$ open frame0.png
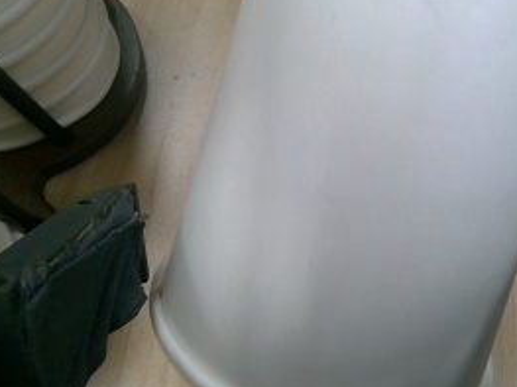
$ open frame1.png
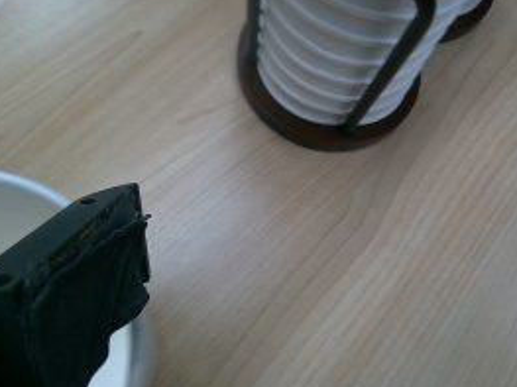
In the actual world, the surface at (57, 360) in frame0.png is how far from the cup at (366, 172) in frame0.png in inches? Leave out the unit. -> 2.1
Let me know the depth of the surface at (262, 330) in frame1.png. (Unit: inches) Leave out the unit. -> 7.9
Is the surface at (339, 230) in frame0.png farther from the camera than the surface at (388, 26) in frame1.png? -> No
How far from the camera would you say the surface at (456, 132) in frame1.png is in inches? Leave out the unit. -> 9.5
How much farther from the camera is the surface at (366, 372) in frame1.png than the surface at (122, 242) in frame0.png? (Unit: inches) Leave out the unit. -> 4.6
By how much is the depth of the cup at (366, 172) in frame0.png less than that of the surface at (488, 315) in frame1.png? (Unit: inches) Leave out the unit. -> 5.9
